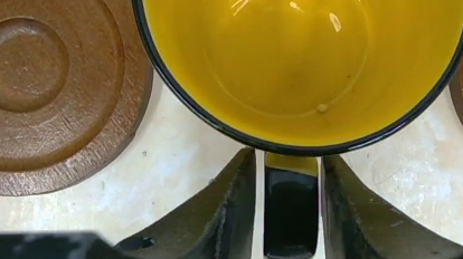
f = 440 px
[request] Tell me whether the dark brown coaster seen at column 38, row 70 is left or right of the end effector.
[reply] Left, no doubt.
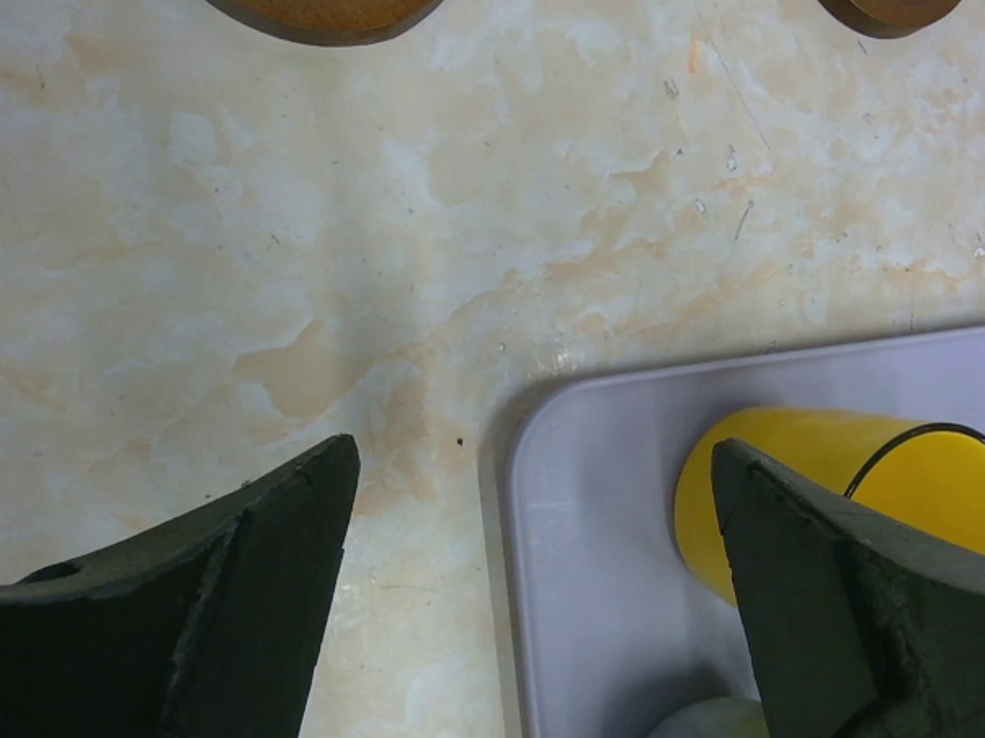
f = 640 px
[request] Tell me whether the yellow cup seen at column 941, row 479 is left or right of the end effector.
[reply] Right, no doubt.
